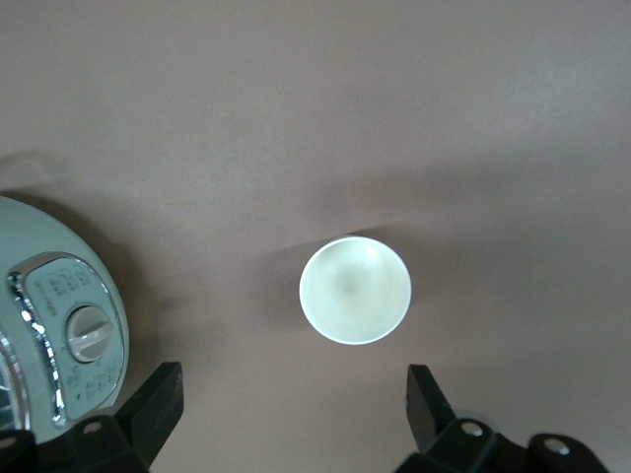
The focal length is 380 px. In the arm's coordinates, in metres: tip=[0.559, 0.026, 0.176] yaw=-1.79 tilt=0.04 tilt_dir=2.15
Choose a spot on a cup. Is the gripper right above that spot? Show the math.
Cup: at (356, 285)
Where the gripper would land: (308, 310)
Error right in the picture ≈ 0.039 m
Error up in the picture ≈ 0.000 m
Picture right, in the arm's axes = (cos(yaw), sin(yaw)) = (cos(-1.79), sin(-1.79)) = (-0.217, -0.976)
Picture up, in the arm's axes = (-sin(yaw), cos(yaw)) = (0.976, -0.217)
Move = error right · picture right + error up · picture up = 0.039 · (-0.217, -0.976) + 0.000 · (0.976, -0.217) = (-0.008, -0.038) m
New position = tip + move = (0.559, 0.026) + (-0.008, -0.038) = (0.551, -0.012) m
Length of the move = √((-0.008)² + (-0.038)²) = 0.039 m
Lined up (within 0.02 m)? 0.039 ≥ 0.02, so no
